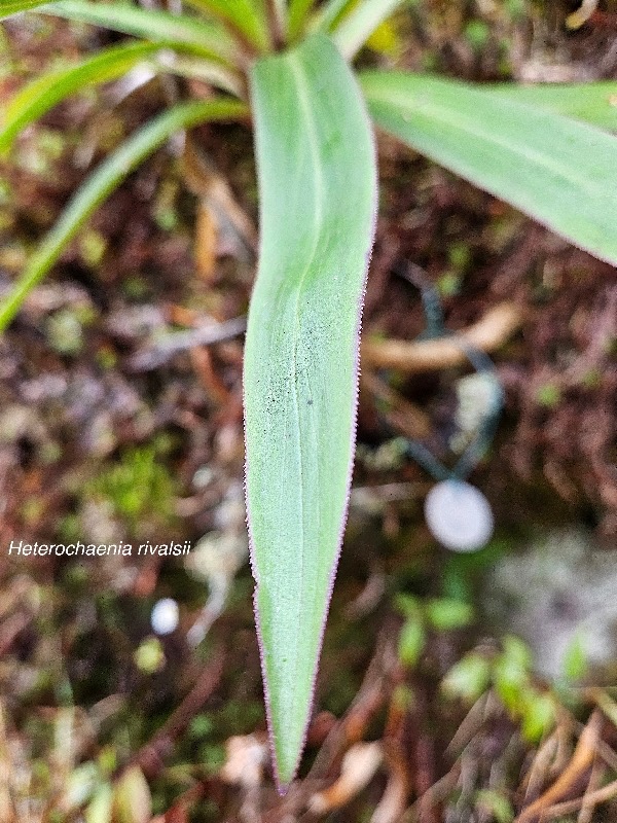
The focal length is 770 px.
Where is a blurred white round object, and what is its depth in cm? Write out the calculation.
Position in the image: (459, 515)
Endpoints: (435, 486), (481, 546)
Span in pixels = √((481 − 435)² + (546 − 486)²) = 76 px
Physical span ≈ 3.0 cm
Depth = focal length × physical span / span in pixels = 770 × 3.0 / 76 = 30.4 cm
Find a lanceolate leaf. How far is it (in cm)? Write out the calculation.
Position in the image: (301, 359)
Endpoints: (281, 786), (317, 35)
Span in pixels = √((317 − 281)² + (786 − 35)²) = 752 px
Physical span ≈ 15.8 cm
Depth = focal length × physical span / span in pixels = 770 × 15.8 / 752 = 16.2 cm
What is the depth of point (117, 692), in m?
0.31
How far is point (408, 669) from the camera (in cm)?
29.6
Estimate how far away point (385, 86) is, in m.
0.24
